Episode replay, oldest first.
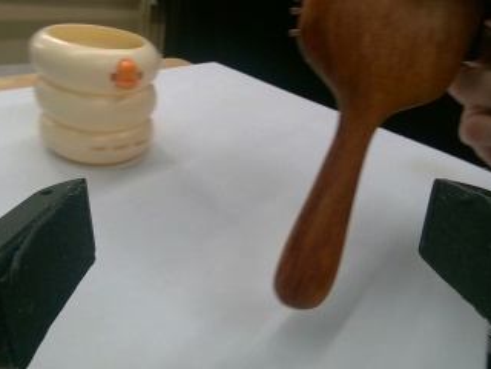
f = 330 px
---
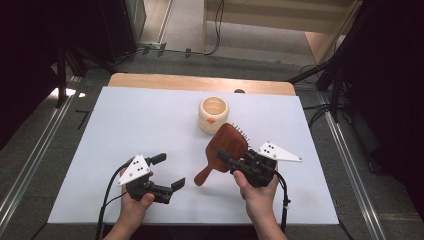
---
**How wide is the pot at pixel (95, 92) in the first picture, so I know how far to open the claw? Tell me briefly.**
9.7 centimetres

